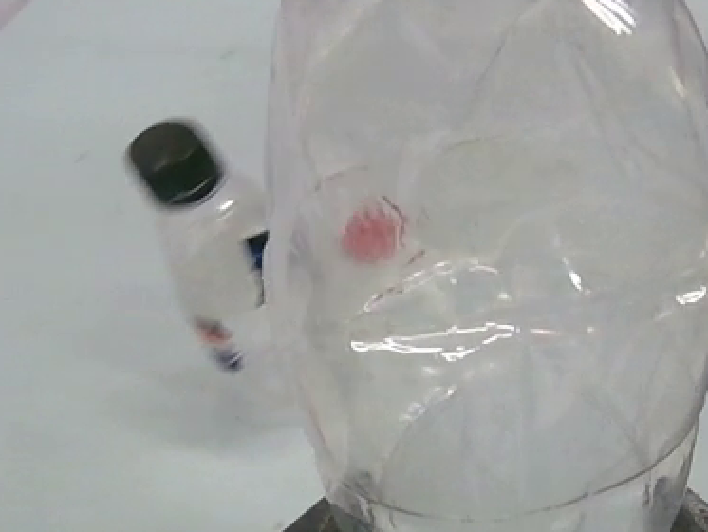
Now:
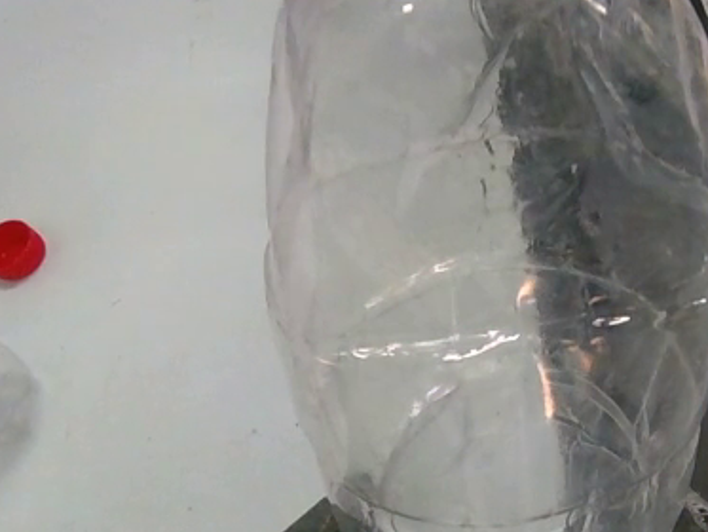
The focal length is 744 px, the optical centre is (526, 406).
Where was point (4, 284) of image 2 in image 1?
[355, 257]
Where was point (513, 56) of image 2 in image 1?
moved
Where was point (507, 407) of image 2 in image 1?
moved
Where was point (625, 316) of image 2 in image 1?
moved
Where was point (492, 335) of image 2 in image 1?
moved
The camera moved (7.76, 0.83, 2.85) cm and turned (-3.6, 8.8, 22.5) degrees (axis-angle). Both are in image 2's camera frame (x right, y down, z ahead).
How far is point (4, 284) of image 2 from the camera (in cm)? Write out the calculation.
Match in image 1: (355, 257)
Lens distortion: too large to triangulate
Depth ≈ 38.9 cm
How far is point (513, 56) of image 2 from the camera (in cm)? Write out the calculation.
Match in image 1: it moved, so can't triangulate
Depth ≈ 9.9 cm
